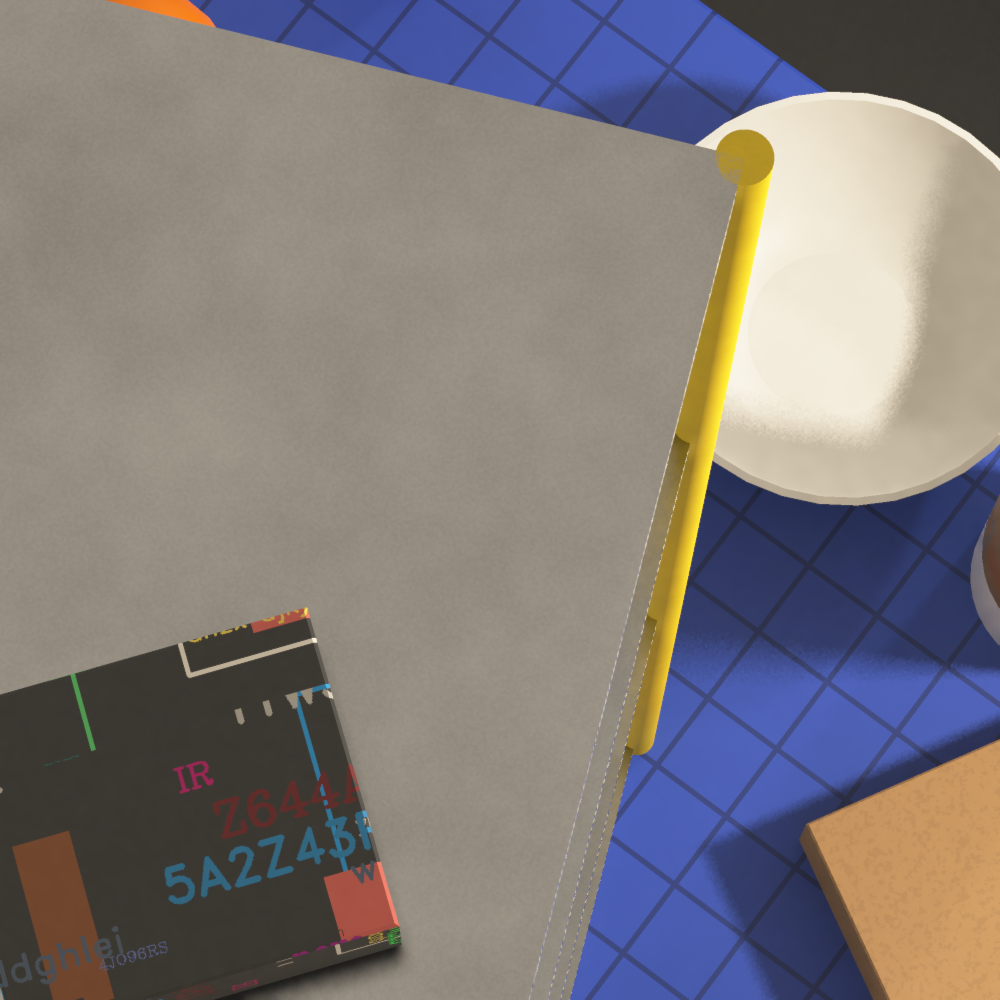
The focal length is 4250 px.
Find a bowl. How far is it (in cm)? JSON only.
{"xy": [866, 304], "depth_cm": 166.2}
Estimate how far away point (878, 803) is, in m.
1.580
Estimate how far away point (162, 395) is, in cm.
94.1
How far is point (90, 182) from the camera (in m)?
0.953
